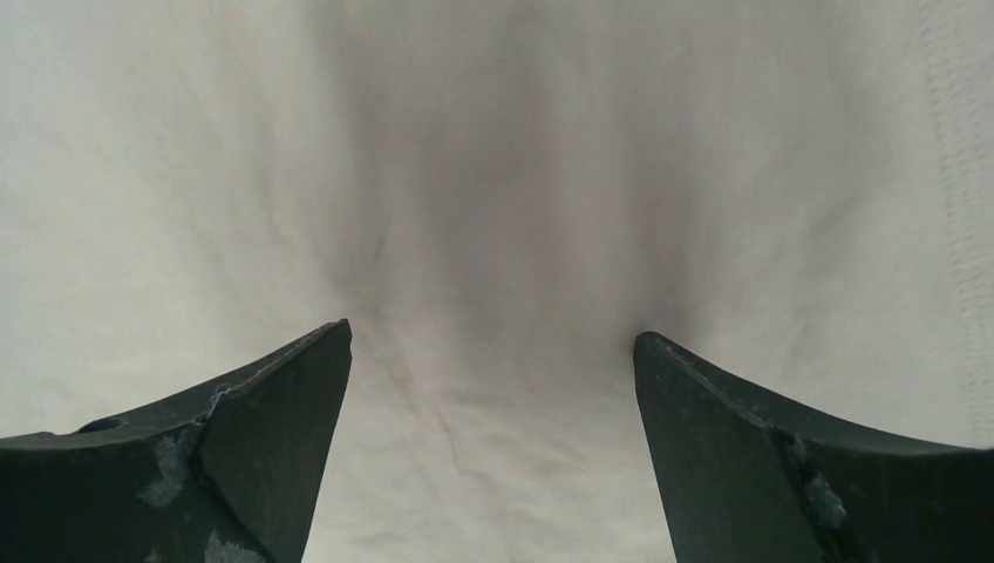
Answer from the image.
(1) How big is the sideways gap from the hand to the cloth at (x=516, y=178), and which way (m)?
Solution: right by 0.008 m
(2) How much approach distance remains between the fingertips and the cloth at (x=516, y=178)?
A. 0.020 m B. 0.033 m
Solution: B
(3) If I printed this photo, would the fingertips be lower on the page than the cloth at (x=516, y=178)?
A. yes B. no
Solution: A
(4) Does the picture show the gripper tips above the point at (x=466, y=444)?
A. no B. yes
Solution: B
